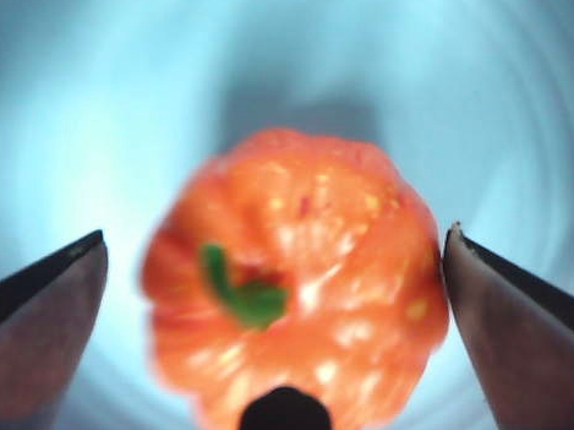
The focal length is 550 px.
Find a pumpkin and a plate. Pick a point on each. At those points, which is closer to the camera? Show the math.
Pumpkin: pixel (298, 287), depth ≈ 12.4 cm
Plate: pixel (279, 31), depth ≈ 17.4 cm
Compare the depths: 12.4 < 17.4
Closer to the camera: pumpkin
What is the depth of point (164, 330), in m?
0.13
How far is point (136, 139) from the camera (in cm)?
18.0
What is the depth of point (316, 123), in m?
0.18
